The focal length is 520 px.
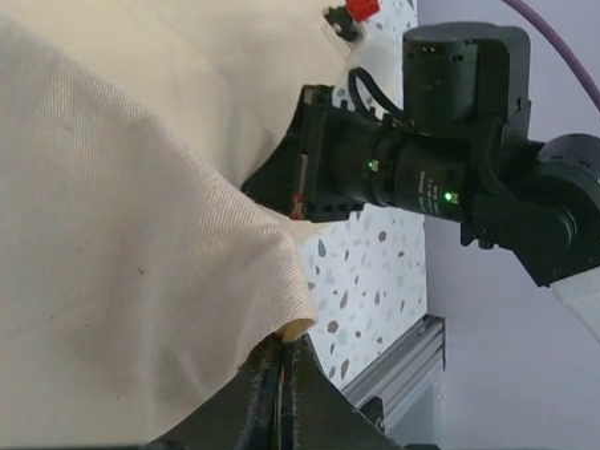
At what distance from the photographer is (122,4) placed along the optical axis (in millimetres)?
356

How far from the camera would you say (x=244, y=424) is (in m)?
0.080

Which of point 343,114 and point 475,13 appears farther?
point 475,13

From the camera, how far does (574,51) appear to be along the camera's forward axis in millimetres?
584

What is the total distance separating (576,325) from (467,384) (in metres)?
0.217

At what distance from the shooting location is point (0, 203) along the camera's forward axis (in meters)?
0.278

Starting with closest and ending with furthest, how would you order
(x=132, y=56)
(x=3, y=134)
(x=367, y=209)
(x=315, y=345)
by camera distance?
(x=3, y=134)
(x=132, y=56)
(x=315, y=345)
(x=367, y=209)

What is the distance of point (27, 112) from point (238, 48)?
0.691ft

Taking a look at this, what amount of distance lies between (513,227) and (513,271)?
46.8 cm

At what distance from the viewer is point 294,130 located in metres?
0.402

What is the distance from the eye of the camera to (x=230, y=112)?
437 millimetres

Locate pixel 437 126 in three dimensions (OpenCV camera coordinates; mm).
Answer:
(82, -58, 307)

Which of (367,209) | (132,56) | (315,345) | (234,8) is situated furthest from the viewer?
(367,209)

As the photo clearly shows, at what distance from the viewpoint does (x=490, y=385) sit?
0.802m

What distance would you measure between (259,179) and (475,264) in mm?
436

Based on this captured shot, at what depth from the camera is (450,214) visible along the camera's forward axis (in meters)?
0.328

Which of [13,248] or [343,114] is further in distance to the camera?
[343,114]

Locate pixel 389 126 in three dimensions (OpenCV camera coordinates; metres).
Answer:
(0.062, -0.067, 0.357)

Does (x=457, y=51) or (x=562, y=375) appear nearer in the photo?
(x=457, y=51)

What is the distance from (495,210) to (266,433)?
0.247 metres

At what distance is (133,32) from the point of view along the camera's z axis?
1.195 feet

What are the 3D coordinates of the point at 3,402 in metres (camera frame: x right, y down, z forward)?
(-0.167, 0.101, 0.290)

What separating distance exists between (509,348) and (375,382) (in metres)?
0.227
